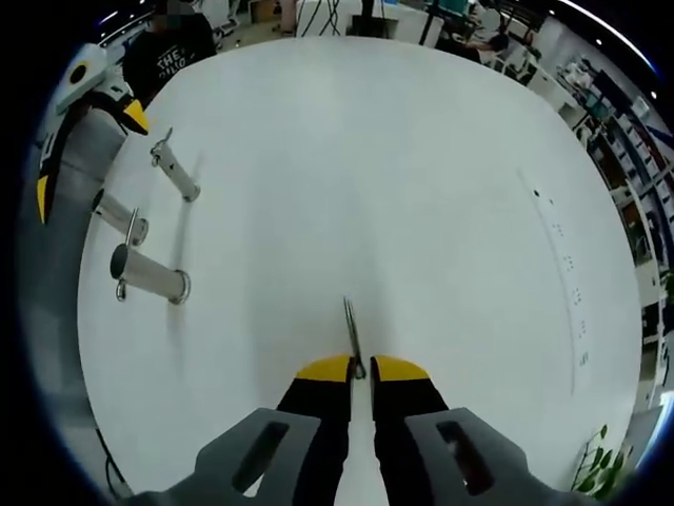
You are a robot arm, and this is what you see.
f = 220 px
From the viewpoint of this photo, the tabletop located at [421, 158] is 186 millimetres away.
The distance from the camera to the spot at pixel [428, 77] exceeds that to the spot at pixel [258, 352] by 140 millimetres.
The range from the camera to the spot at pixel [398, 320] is 138 millimetres.
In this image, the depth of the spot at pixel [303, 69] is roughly 237 millimetres.
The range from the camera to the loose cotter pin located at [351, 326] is 134 millimetres.
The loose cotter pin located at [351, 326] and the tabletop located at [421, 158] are 158 millimetres apart.
